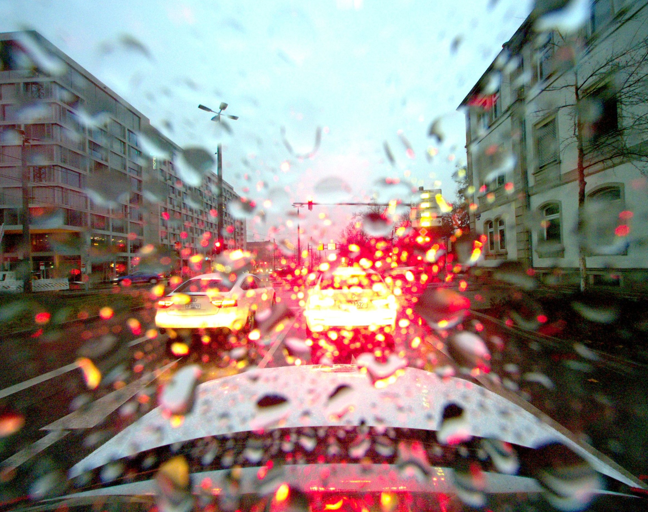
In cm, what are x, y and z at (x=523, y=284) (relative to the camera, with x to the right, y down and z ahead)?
(984, 141, 1306)

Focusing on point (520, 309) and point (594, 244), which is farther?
point (594, 244)

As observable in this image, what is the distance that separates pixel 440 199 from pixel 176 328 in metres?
15.3

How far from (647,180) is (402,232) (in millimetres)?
9952

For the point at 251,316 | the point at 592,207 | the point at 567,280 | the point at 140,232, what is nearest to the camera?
the point at 251,316

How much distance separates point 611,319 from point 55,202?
58.9 meters

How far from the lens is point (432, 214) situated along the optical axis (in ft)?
52.6

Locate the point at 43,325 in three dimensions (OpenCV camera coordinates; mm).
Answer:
(-7060, 1732, 6883)

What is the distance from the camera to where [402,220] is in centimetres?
1652

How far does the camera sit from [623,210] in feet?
28.6

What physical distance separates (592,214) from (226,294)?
42.7ft

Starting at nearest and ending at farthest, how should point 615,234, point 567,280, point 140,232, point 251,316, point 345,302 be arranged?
1. point 345,302
2. point 251,316
3. point 615,234
4. point 567,280
5. point 140,232

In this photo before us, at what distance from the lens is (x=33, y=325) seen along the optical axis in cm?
704

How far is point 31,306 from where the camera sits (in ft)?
41.9

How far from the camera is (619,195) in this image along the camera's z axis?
8769 millimetres

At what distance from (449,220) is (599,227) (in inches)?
262

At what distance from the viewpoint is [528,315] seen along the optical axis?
19.9 feet

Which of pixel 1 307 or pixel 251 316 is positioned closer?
pixel 251 316

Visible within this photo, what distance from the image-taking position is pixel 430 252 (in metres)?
75.1

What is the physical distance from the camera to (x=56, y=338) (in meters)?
6.07

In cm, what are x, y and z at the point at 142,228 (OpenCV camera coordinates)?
(-3845, -568, 5814)

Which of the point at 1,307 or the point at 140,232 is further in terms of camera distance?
the point at 140,232

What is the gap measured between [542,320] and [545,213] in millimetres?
9322
